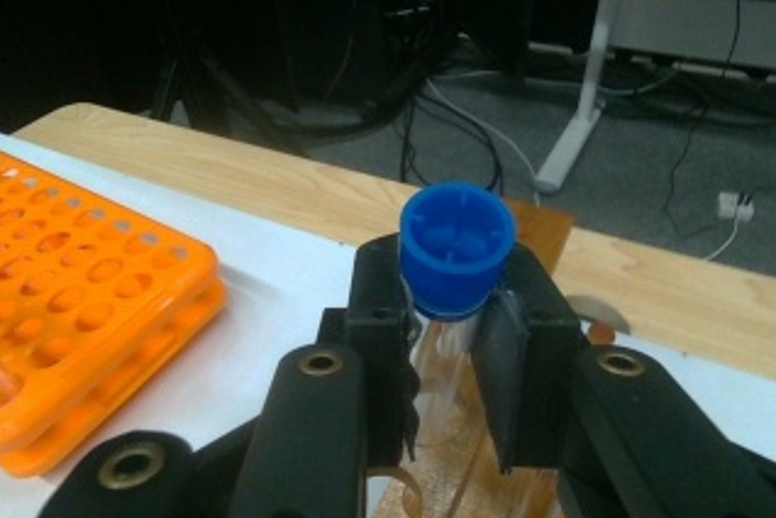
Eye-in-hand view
From this photo, how wide is the blue cap?
0.016 m
What depth does the camera see the blue cap at?
A. 0.081 m
B. 0.050 m
A.
